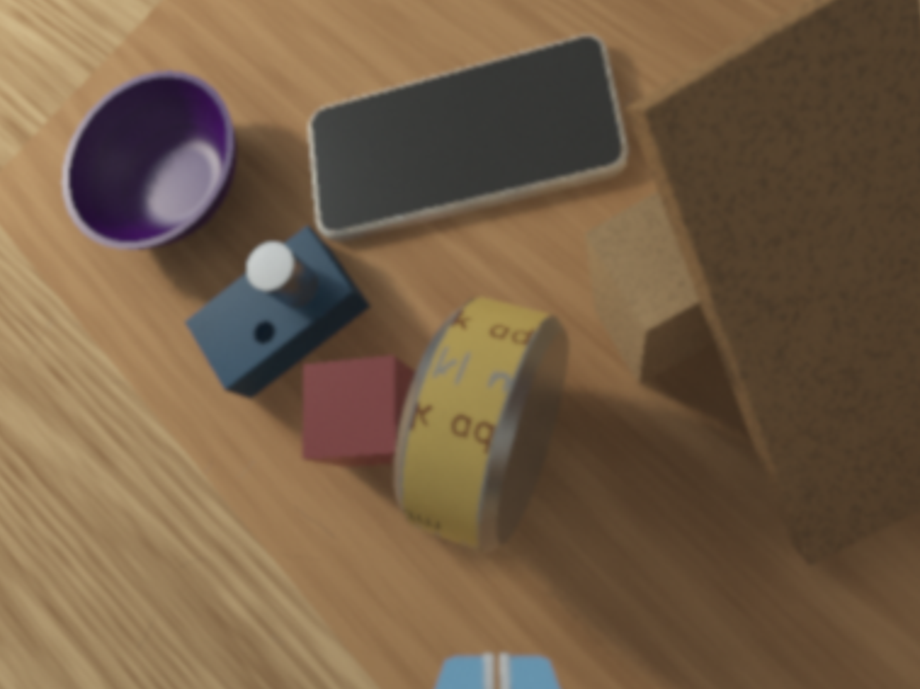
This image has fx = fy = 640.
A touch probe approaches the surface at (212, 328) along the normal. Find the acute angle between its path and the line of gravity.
0°.
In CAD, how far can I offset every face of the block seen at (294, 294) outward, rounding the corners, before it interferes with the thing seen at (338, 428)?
2 centimetres.
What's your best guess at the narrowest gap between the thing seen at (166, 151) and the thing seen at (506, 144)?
3 centimetres.
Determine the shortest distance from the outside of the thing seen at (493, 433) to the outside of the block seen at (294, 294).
6 centimetres.
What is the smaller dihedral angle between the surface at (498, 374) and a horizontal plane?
15°.
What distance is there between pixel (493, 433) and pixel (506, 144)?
16 centimetres.
